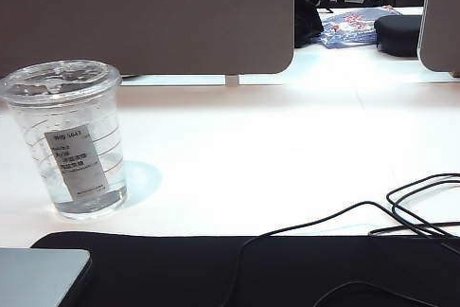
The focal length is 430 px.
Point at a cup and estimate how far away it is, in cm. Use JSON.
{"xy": [61, 101], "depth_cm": 32.8}
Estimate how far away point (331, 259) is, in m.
0.328
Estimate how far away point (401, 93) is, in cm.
67.1
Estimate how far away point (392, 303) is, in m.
0.288
